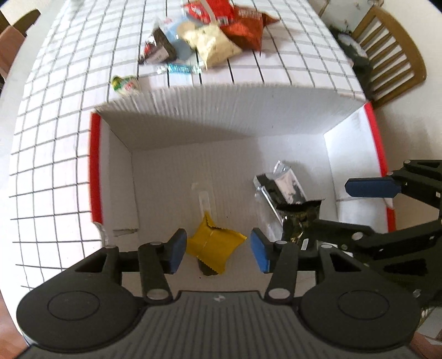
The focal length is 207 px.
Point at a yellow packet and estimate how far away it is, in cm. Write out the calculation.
Position in the image: (214, 245)
Edge pixels: (195, 232), (230, 255)
Apparent size = √((230 − 195)² + (255 − 232)²) = 42 px
Physical size ≈ 4.4 cm
Depth = focal length × physical size ÷ apparent size = 207 × 4.4 ÷ 42 = 21.7 cm
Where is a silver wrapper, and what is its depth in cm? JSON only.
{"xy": [287, 185], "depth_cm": 23.7}
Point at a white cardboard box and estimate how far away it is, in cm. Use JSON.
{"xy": [209, 110], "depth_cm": 18.8}
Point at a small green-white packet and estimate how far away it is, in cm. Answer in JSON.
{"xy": [125, 84], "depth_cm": 24.6}
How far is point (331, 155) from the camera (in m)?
0.264
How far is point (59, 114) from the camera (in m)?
0.244
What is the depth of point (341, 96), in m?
0.170
